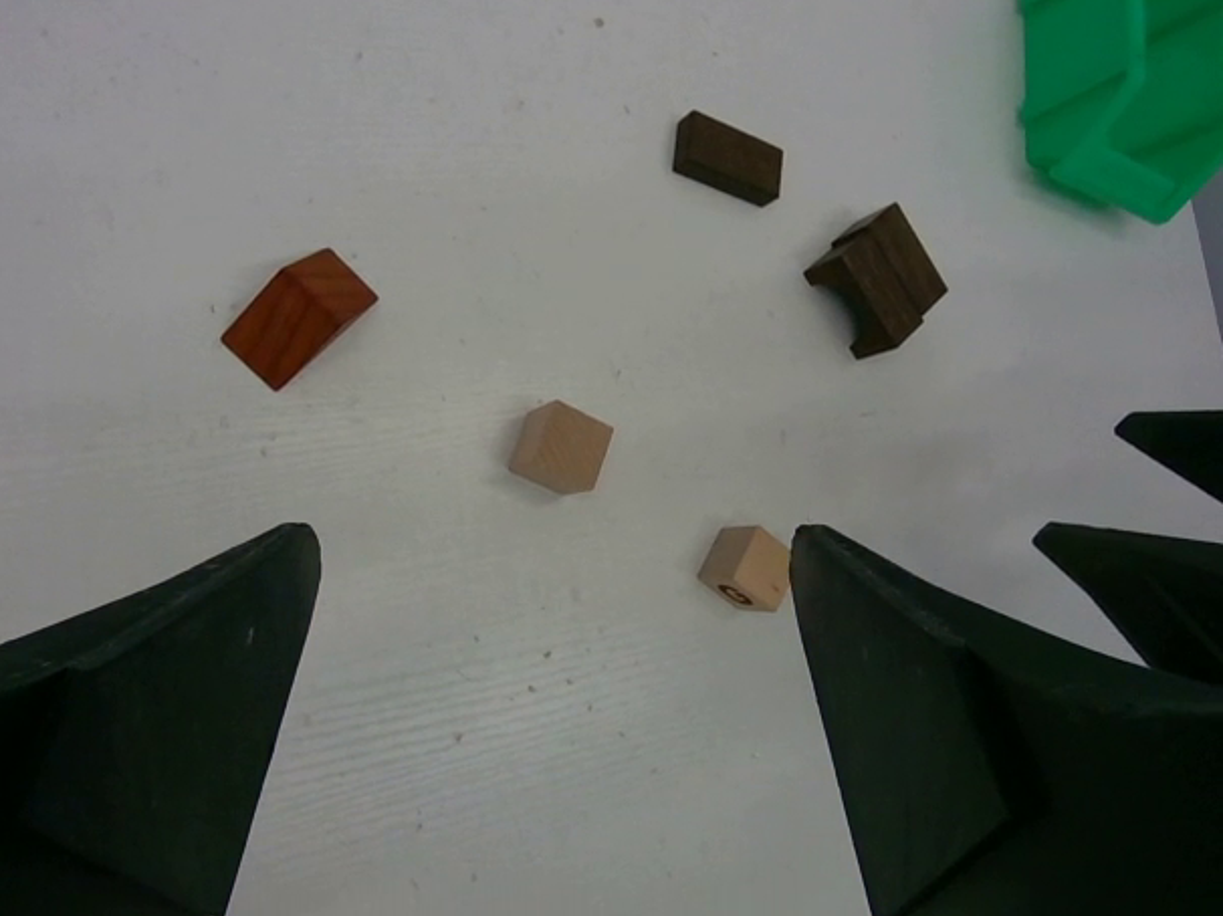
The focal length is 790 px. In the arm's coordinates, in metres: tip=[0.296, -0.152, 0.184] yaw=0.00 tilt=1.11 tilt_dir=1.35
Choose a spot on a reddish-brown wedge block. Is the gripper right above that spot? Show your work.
Reddish-brown wedge block: at (315, 295)
Spot straight below the gripper: (366, 601)
Offset right in the picture ≈ -0.032 m
Offset up in the picture ≈ 0.114 m
Picture right, in the arm's axes = (cos(yaw), sin(yaw)) = (cos(0.00), sin(0.00)) = (1.000, 0.000)
Picture up, in the arm's axes = (-sin(yaw), cos(yaw)) = (0.000, 1.000)
Move = offset right × picture right + offset up × picture up = -0.032 × (1.000, 0.000) + 0.114 × (0.000, 1.000) = (-0.032, 0.114) m
Goal = tip + move = (0.296, -0.152) + (-0.032, 0.114) = (0.264, -0.038) m
Length of the move = √((-0.032)² + 0.114²) = 0.118 m
Lined up (within 0.02 m)? 0.118 ≥ 0.02, so no
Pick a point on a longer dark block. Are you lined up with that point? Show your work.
Longer dark block: at (723, 158)
Spot straight below the gripper: (366, 601)
Offset right in the picture ≈ 0.166 m
Offset up in the picture ≈ 0.234 m
Picture right, in the arm's axes = (cos(yaw), sin(yaw)) = (cos(0.00), sin(0.00)) = (1.000, 0.000)
Picture up, in the arm's axes = (-sin(yaw), cos(yaw)) = (0.000, 1.000)
Move = offset right × picture right + offset up × picture up = 0.166 × (1.000, 0.000) + 0.234 × (0.000, 1.000) = (0.166, 0.234) m
Goal = tip + move = (0.296, -0.152) + (0.166, 0.234) = (0.462, 0.082) m
Length of the move = √(0.166² + 0.234²) = 0.287 m
Lined up (within 0.02 m)? 0.287 ≥ 0.02, so no
